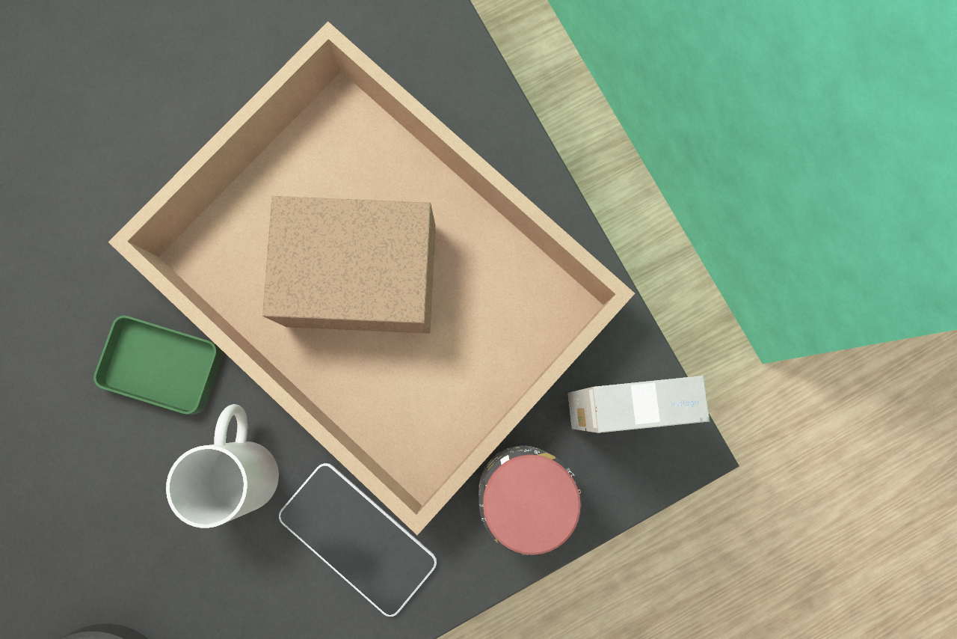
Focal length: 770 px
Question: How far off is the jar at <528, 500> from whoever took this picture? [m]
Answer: 0.647

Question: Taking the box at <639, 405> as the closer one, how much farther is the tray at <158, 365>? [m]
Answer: 0.173

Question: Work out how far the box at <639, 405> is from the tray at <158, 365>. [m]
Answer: 0.488

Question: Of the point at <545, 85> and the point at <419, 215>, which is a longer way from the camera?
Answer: point at <545, 85>

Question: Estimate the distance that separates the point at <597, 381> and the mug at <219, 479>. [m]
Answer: 0.394

